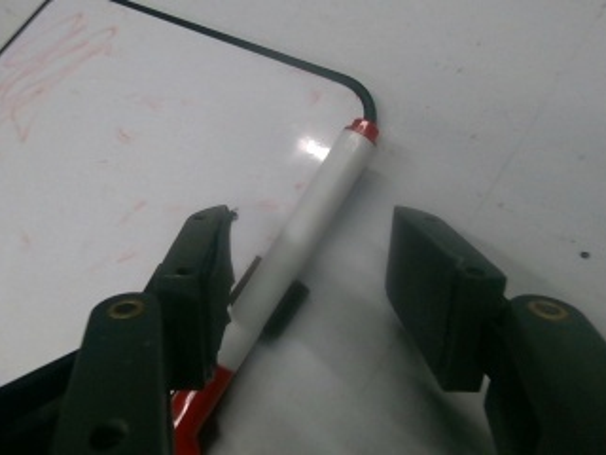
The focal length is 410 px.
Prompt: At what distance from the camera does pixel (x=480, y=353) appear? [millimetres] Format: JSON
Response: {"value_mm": 75}

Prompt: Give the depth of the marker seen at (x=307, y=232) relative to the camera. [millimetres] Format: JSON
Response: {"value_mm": 127}

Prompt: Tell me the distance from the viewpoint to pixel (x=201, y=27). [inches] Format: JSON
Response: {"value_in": 7.0}

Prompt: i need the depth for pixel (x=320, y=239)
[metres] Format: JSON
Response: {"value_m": 0.127}

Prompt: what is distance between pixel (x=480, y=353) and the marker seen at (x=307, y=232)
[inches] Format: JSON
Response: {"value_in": 2.5}

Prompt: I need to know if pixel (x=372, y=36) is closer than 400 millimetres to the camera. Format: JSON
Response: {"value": true}

